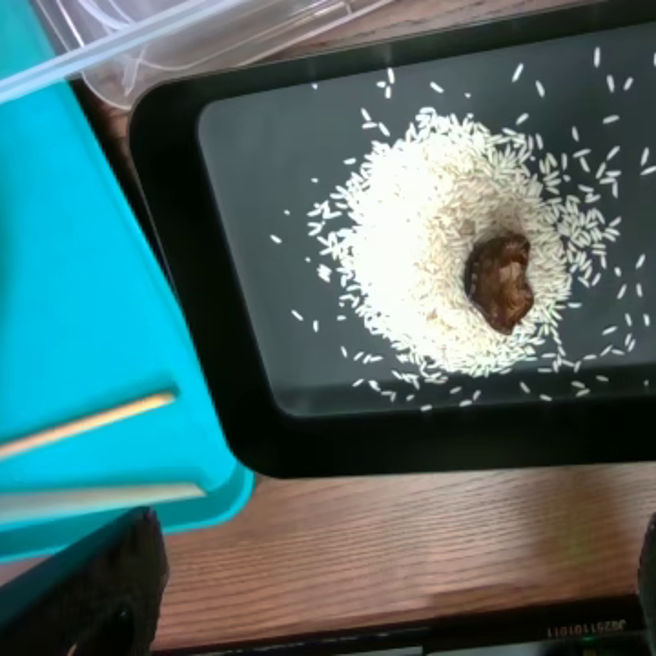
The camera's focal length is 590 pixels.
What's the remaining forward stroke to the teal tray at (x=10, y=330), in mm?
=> 224 millimeters
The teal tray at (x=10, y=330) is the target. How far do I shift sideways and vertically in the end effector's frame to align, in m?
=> left: 0.220 meters and down: 0.068 meters
